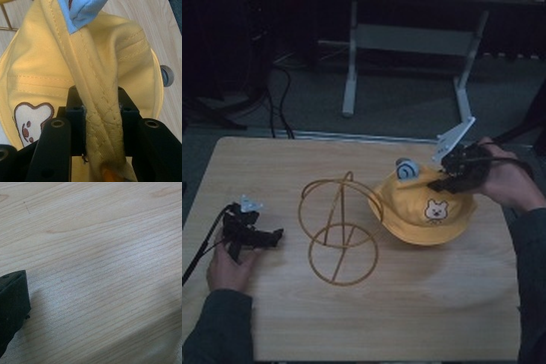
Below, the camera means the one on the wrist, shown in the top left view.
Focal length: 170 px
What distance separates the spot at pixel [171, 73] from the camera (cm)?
38.5 centimeters
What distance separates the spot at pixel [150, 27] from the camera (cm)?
38.8 centimeters
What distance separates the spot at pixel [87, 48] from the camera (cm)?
8.3 centimeters
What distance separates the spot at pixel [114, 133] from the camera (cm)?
8.0 centimeters
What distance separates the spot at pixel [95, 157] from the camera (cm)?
8.1 centimeters
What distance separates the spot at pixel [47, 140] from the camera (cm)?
6.2 centimeters
